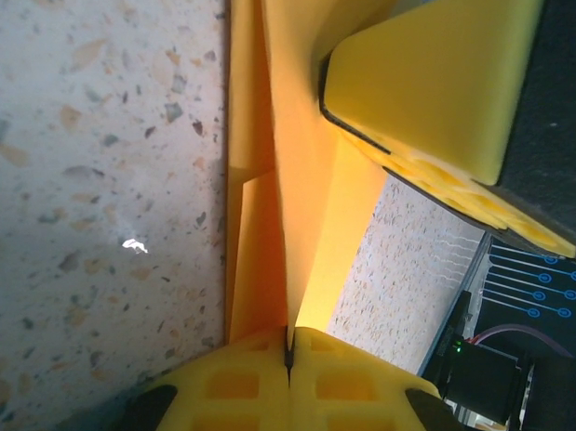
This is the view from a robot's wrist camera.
I want to know how far the point at (366, 372) is from the camera. I need it in centimetres. Answer in JSON. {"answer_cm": 6.8}
I want to know how far the point at (339, 225) is from the camera. I need it in centimetres. Answer in JSON. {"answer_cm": 11.5}
I want to know how far the point at (330, 228) is from the camera. I need it in centimetres. Answer in JSON. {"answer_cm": 11.1}
